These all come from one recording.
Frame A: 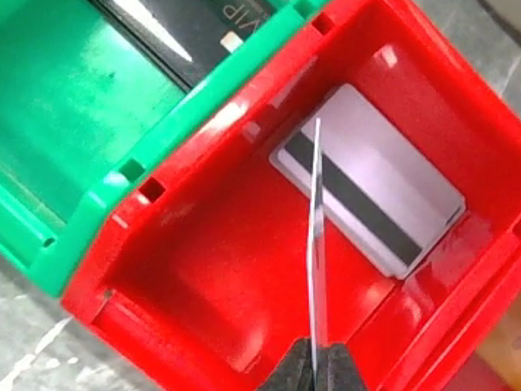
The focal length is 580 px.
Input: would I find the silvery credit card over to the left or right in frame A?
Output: right
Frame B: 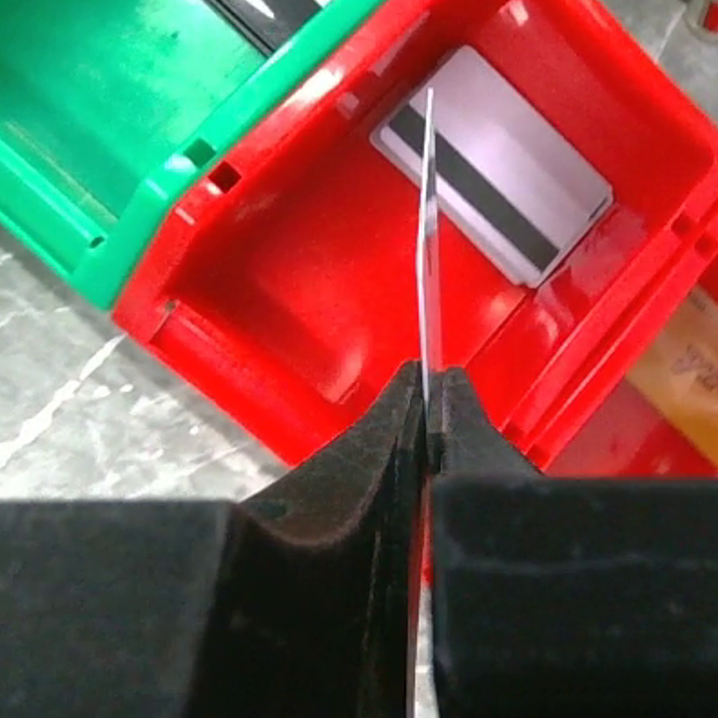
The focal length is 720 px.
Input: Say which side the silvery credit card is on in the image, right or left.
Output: right
